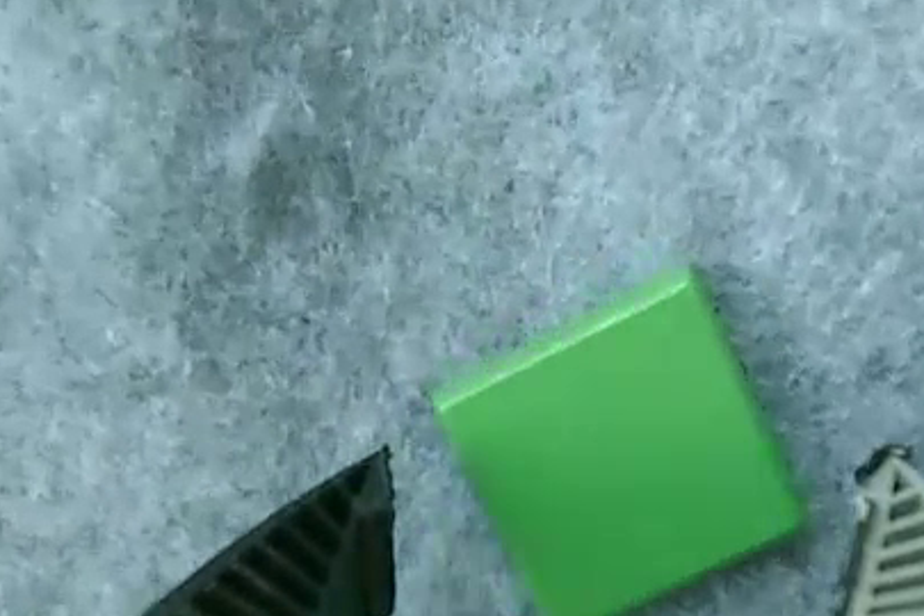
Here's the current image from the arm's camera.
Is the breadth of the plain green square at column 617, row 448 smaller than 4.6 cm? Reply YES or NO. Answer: YES.
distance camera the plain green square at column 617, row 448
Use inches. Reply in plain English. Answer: From the viewpoint of this photo, the plain green square at column 617, row 448 is 5.0 in away.
